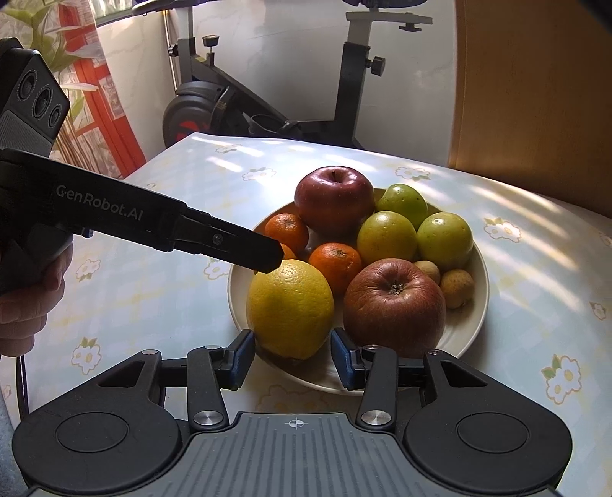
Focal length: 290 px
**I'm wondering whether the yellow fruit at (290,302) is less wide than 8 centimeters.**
Yes.

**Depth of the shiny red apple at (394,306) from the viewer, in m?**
0.139 meters, roughly.

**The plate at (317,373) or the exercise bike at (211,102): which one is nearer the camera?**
The plate, it seems.

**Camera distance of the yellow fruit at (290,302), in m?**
I'd say 0.161 meters.

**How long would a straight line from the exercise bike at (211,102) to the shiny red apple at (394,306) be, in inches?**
Roughly 37.6 inches in a straight line.

